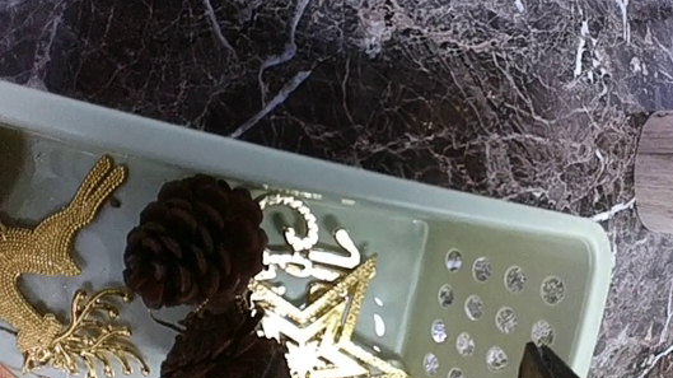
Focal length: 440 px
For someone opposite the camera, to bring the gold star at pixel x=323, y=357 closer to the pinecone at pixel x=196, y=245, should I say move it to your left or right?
right
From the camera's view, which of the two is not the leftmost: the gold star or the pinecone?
the gold star
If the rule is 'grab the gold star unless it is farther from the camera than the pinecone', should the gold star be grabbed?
no
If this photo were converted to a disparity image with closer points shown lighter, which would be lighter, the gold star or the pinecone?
the pinecone
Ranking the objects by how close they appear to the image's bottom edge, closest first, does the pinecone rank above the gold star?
no
